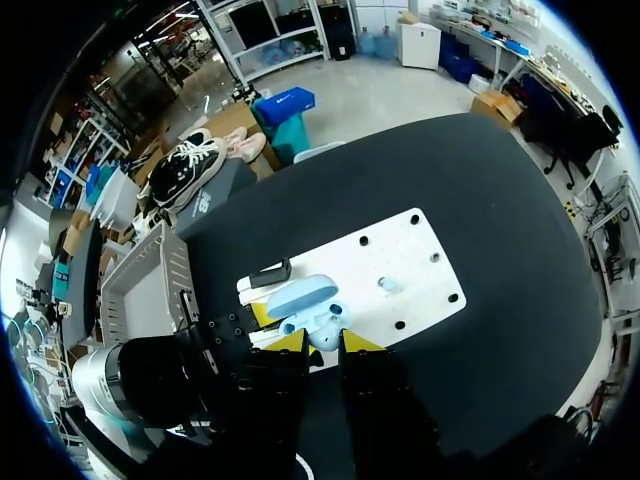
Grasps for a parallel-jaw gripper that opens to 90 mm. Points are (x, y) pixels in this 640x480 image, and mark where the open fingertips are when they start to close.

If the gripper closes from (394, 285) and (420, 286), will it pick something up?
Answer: No

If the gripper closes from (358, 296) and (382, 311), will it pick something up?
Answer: No

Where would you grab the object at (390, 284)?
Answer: [[374, 279], [398, 294]]

